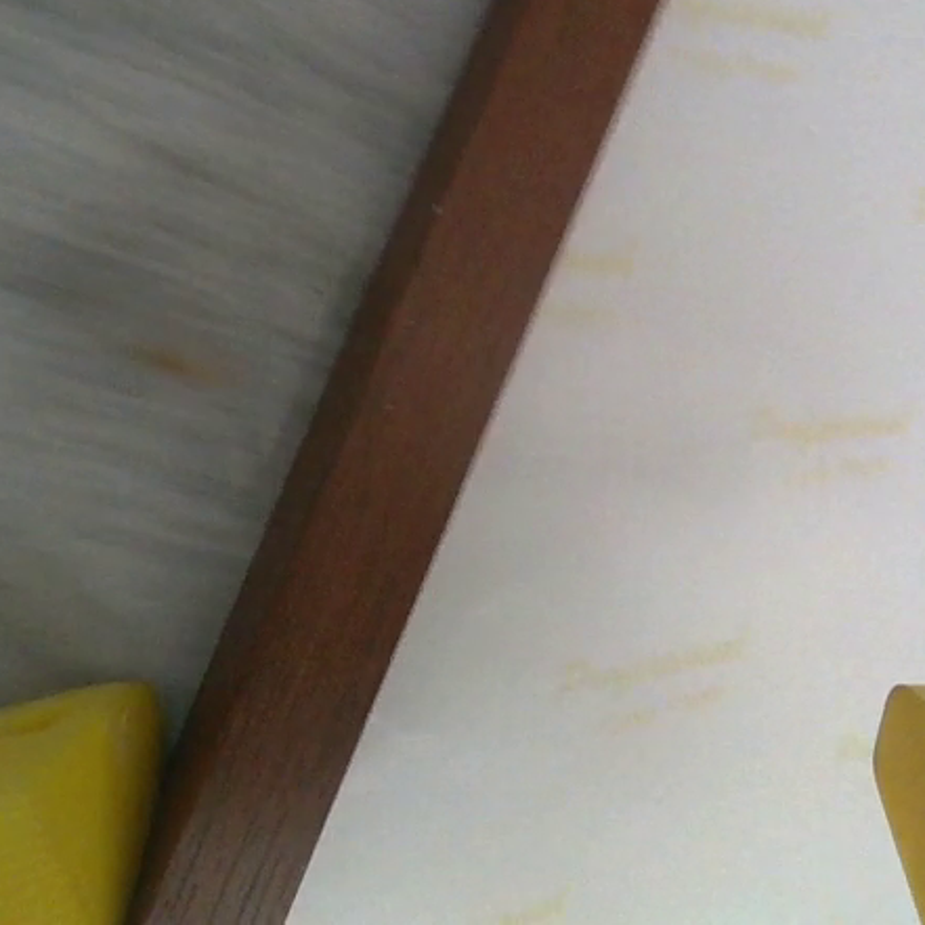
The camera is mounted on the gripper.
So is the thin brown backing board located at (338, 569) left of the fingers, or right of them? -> Left
